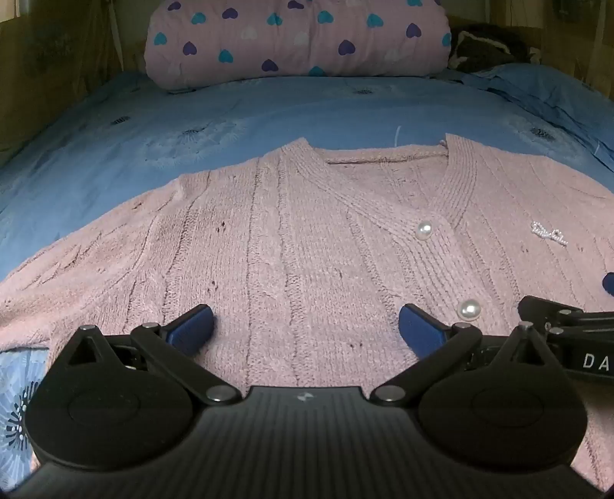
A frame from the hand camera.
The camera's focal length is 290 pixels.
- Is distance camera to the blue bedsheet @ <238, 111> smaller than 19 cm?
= no
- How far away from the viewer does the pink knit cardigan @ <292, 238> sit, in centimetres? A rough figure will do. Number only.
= 20
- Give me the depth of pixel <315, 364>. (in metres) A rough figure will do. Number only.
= 0.12
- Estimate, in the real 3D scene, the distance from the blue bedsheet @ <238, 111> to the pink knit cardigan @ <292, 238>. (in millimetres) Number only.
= 374
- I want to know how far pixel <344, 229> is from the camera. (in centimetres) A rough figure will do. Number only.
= 20
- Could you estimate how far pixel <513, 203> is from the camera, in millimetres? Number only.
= 208
